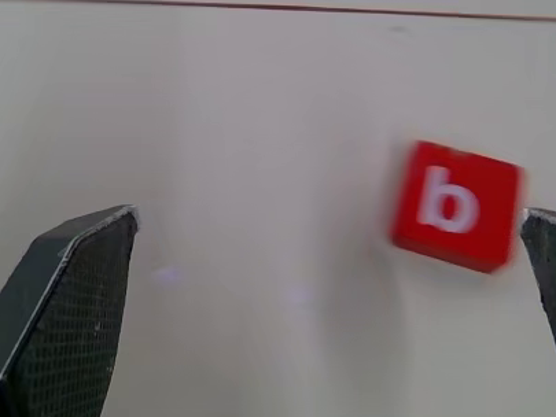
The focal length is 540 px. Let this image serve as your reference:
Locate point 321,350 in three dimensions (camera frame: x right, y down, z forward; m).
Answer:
(0.010, 0.033, 0.128)

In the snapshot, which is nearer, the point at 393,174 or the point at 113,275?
the point at 113,275

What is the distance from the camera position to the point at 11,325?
0.198 feet

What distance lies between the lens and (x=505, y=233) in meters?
0.141

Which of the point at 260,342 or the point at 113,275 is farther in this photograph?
the point at 260,342

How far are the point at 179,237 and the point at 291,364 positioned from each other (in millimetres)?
40

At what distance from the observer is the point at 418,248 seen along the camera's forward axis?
14.1 centimetres

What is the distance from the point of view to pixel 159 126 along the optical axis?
14.6cm

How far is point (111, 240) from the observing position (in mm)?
87

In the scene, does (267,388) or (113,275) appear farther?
(267,388)

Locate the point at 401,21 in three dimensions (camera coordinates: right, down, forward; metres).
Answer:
(0.038, -0.059, 0.170)

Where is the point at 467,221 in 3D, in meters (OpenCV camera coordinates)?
(0.048, 0.003, 0.142)

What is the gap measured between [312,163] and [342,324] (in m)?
0.043

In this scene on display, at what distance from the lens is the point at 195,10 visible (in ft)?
0.538

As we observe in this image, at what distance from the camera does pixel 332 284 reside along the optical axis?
0.443 ft

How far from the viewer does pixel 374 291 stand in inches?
5.33

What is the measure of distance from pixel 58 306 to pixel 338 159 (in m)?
0.096

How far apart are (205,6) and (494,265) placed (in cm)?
11.2

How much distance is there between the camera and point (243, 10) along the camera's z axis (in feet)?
0.545

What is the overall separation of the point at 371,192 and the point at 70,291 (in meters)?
0.093

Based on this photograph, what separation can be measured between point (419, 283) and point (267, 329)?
40 millimetres
